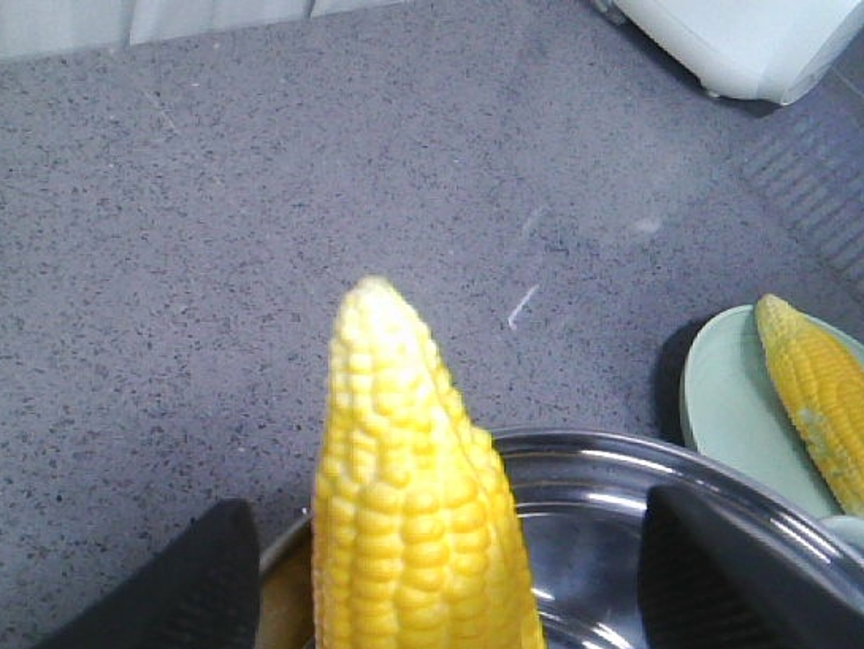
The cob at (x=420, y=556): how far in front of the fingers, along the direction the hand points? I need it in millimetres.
around 13 mm
